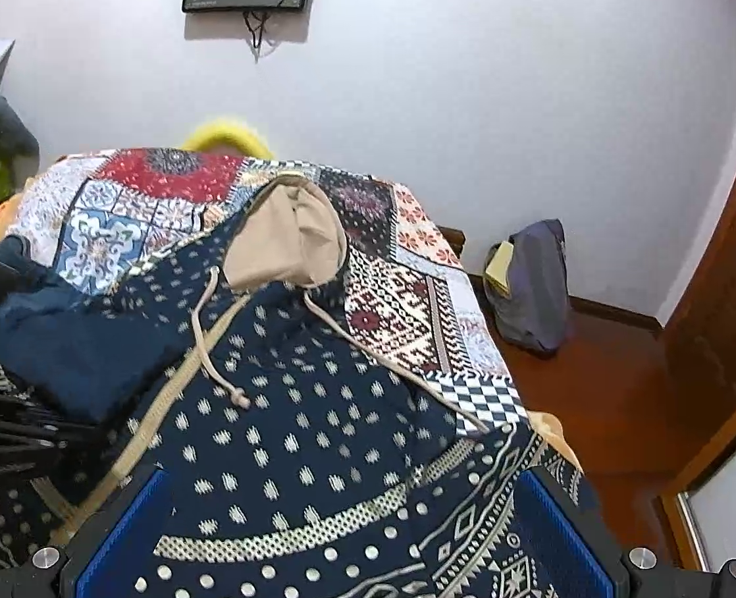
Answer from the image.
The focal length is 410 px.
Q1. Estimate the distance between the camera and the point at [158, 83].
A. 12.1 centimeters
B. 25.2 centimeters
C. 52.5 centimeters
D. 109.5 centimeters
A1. D. 109.5 centimeters

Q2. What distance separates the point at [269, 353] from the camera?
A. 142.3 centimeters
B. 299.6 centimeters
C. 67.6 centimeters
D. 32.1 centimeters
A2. D. 32.1 centimeters

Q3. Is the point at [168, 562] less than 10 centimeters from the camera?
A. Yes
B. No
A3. B. No

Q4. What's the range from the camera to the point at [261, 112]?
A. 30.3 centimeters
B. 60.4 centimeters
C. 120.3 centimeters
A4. C. 120.3 centimeters

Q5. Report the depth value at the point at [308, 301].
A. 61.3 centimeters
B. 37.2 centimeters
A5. B. 37.2 centimeters

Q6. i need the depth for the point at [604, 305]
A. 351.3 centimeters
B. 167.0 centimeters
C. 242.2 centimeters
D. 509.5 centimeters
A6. B. 167.0 centimeters

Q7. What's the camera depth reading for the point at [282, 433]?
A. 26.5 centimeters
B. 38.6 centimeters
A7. A. 26.5 centimeters

